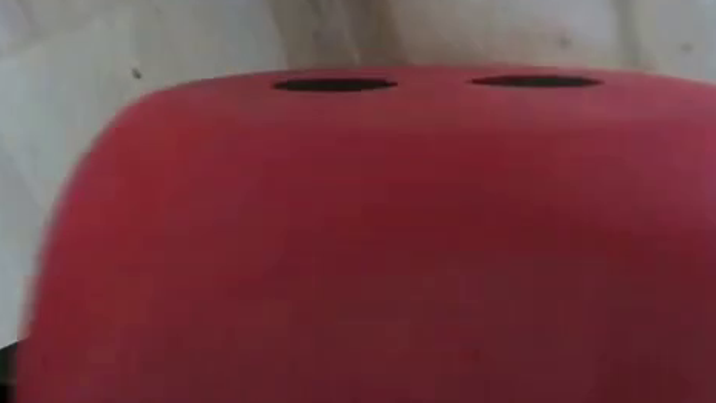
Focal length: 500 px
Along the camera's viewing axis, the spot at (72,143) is 4.6 inches out.
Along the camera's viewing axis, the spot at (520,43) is 4.1 inches out.
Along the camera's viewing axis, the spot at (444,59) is 4.2 inches out.
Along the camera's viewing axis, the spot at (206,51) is 4.2 inches out.
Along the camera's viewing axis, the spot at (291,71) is 4.3 inches out.
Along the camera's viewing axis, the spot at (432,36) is 4.1 inches out.
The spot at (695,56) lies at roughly 4.0 inches from the camera.
